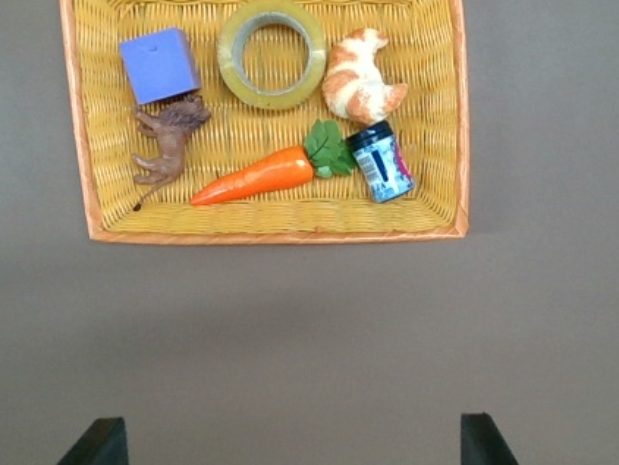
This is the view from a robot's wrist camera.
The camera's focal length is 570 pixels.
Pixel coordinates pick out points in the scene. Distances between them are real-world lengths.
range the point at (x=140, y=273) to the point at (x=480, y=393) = 42.2 centimeters
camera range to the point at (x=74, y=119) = 57.2 centimeters
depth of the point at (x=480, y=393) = 66.8 centimeters
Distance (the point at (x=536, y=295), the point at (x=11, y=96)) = 63.7 centimeters
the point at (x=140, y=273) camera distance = 66.3 centimeters
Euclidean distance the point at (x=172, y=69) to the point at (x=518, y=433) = 56.9 centimeters
